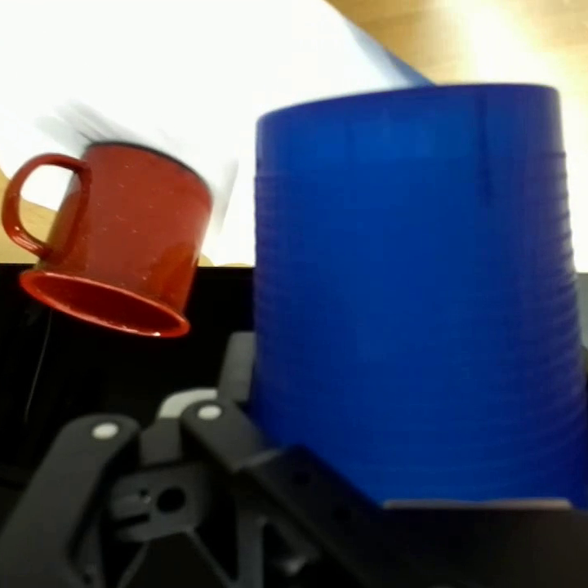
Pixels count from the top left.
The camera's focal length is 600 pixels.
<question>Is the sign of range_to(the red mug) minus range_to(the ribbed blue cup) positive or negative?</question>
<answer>positive</answer>
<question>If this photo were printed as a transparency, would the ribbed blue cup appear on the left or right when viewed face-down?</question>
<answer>left</answer>
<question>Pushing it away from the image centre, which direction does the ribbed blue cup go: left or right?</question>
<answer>right</answer>
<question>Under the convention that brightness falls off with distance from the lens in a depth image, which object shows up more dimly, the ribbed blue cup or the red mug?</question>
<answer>the red mug</answer>
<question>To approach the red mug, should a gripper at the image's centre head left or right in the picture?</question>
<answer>left</answer>
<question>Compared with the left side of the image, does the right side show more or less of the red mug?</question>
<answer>less</answer>
